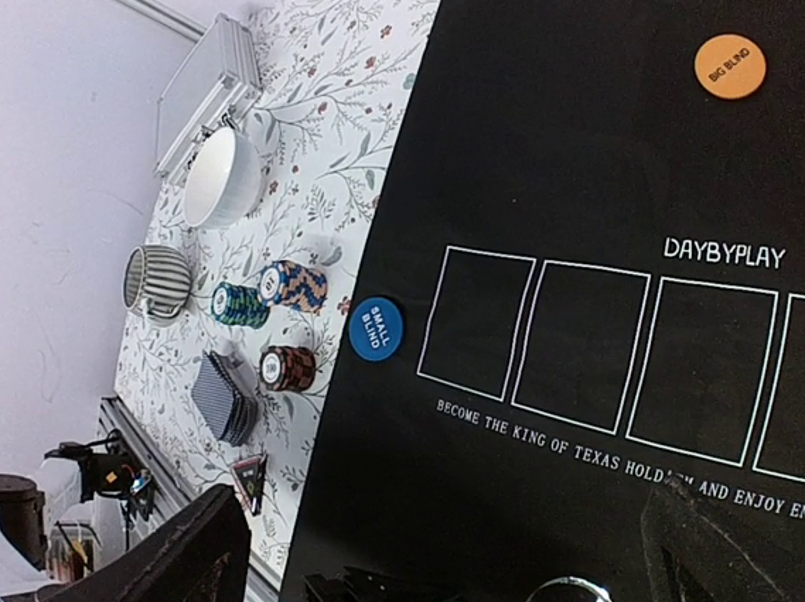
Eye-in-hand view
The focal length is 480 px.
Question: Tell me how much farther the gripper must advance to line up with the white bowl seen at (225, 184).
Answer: Close to 38.9 cm.

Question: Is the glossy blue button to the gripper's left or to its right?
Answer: Left for the glossy blue button.

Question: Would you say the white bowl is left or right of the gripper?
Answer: It's left for the white bowl.

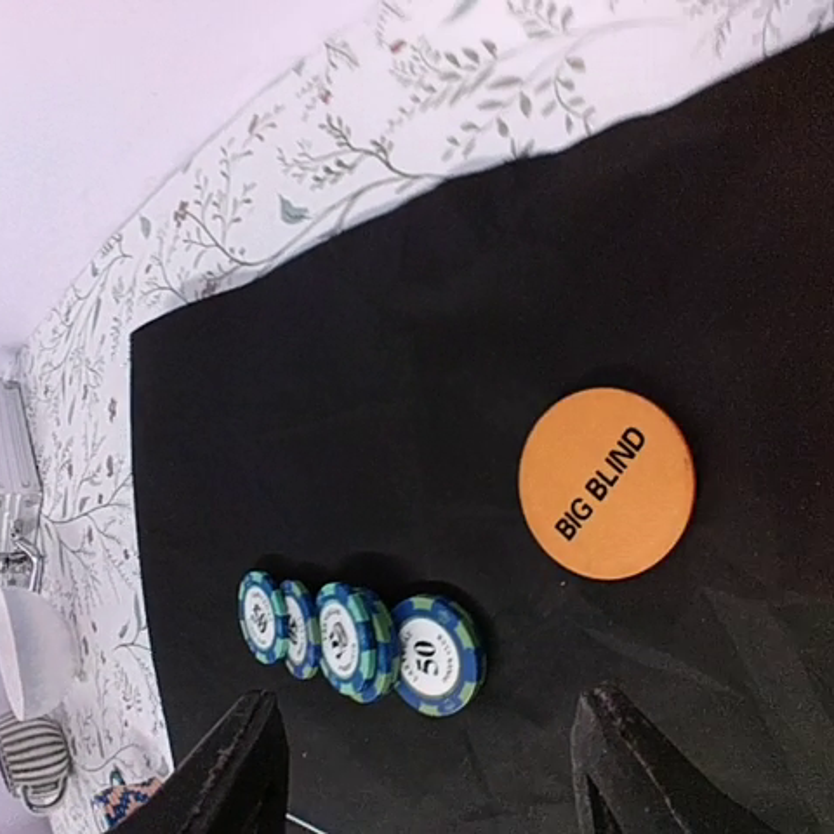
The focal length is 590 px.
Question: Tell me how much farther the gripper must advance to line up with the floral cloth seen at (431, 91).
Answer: Close to 16.8 cm.

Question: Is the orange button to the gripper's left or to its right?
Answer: Right for the orange button.

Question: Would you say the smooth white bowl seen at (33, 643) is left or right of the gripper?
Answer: It's left for the smooth white bowl.

